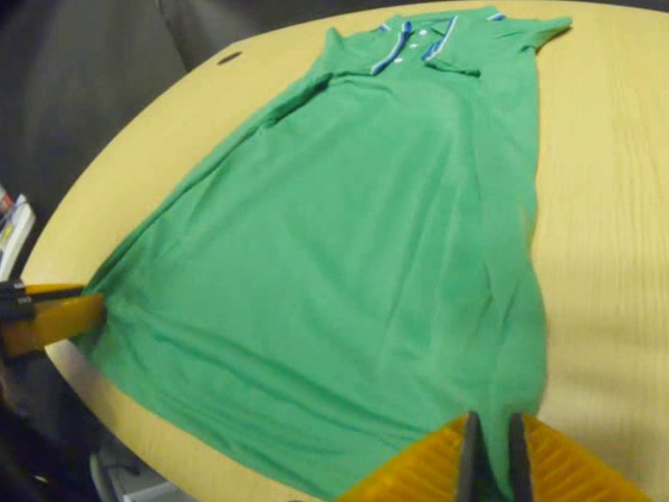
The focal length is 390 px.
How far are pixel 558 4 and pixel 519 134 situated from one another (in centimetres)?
43.9

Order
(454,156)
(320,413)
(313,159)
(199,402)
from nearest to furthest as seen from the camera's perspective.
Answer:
(320,413)
(199,402)
(454,156)
(313,159)

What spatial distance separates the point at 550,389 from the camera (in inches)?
4.86

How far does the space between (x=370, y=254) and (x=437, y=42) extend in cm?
30.7

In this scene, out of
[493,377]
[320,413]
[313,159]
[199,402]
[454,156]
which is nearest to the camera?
[493,377]

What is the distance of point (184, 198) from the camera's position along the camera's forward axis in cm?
29.8

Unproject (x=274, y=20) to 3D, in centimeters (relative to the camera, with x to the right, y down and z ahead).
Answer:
(-20.7, -59.8, 77.2)

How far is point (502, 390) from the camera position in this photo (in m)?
0.13

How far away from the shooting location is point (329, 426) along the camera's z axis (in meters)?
0.15

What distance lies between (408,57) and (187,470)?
40.7 cm

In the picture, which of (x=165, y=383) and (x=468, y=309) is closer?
(x=468, y=309)

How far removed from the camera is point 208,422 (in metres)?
0.17

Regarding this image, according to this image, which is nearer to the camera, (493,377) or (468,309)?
(493,377)

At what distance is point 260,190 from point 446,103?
0.485 ft

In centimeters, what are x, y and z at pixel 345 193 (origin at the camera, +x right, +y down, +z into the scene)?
(0.5, -3.8, 23.3)

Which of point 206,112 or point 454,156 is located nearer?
point 454,156

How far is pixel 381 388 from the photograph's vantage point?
151 mm

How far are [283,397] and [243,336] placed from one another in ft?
0.14

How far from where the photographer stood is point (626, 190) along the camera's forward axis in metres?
0.16

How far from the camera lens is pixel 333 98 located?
0.33 m

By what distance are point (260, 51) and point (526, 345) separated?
0.69m

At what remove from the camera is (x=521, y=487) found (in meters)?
0.08

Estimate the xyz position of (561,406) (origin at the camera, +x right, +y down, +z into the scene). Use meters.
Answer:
(0.081, 0.067, 0.118)
